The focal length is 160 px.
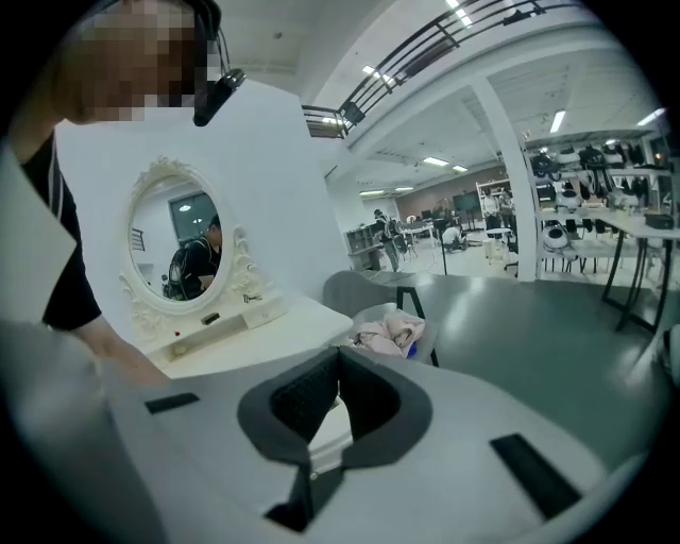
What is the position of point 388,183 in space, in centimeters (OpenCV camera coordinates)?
(169.5, -303.4, 510.6)

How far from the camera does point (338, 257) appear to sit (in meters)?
0.96

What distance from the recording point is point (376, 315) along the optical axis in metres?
0.94

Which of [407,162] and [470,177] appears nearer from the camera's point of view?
[407,162]

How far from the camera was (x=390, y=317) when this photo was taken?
789mm

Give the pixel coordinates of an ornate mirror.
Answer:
[175,245]

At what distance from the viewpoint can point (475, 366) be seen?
800mm

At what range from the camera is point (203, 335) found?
50.6 centimetres

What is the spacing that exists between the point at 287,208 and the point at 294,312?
0.52 meters

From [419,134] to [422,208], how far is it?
3.83m

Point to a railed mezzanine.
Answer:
(425,53)

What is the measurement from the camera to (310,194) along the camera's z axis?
0.85 m

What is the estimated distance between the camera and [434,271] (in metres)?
3.16

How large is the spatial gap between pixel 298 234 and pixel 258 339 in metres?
0.53

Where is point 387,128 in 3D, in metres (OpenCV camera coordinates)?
(0.722, -2.165, 1.926)

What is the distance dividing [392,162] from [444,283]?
3.04 m

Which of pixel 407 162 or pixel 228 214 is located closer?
pixel 228 214

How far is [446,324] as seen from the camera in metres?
1.32

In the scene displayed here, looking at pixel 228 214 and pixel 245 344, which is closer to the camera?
pixel 245 344
